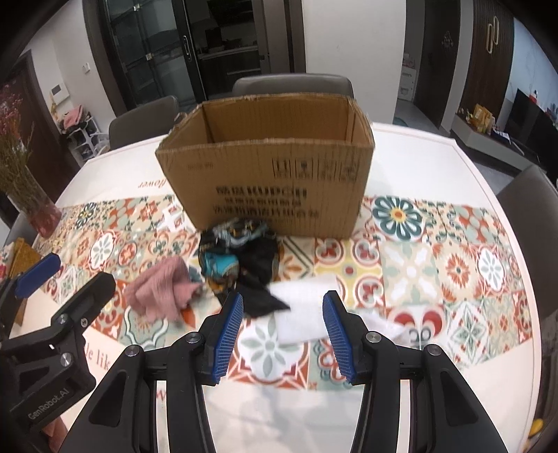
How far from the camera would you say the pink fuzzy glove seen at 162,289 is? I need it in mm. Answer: about 227 mm
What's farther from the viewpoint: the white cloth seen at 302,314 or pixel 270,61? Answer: pixel 270,61
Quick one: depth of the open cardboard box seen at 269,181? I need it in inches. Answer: about 8.5 in
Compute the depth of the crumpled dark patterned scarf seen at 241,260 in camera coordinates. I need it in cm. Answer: about 24.8 cm
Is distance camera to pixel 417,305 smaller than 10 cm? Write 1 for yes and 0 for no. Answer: 0
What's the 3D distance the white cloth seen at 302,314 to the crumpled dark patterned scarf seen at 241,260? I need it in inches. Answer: about 3.7 in
